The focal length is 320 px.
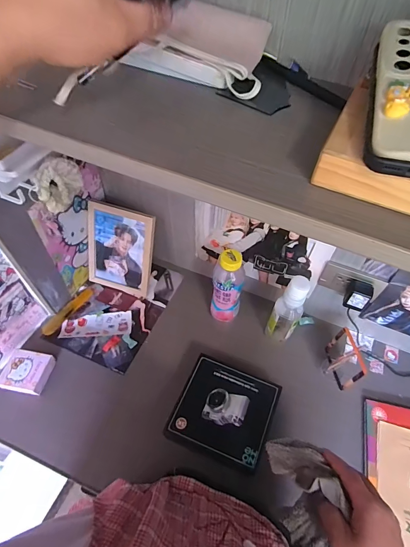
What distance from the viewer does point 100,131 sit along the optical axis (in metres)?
0.378

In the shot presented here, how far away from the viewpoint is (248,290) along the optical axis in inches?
30.91

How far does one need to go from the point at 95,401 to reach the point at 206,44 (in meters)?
0.626

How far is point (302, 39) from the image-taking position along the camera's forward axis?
379mm

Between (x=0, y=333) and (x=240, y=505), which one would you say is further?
(x=0, y=333)

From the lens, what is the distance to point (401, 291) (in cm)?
58.4

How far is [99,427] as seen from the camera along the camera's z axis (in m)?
0.624

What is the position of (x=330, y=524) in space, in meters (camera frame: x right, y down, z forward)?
(0.144, 0.287, 0.347)

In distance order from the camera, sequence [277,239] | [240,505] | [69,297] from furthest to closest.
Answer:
[69,297] > [277,239] > [240,505]

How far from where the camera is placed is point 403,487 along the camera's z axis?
1.779 ft

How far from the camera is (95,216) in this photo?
735 millimetres

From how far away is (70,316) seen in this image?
0.747 m

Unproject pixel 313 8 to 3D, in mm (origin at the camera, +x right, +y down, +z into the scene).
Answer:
(120, -287, 354)

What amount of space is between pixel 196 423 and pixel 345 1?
62.7 centimetres

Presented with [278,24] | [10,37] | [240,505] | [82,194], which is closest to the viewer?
[10,37]

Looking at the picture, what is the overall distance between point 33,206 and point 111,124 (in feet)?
0.958

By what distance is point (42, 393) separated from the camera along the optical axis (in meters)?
0.658

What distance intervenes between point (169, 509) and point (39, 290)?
52.8cm

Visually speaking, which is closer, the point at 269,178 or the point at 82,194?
the point at 269,178

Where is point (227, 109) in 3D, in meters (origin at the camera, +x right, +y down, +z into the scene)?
(0.028, -0.185, 0.374)

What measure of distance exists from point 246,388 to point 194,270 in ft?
1.100

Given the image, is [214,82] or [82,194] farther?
[82,194]

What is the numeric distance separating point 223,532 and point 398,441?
0.477 m
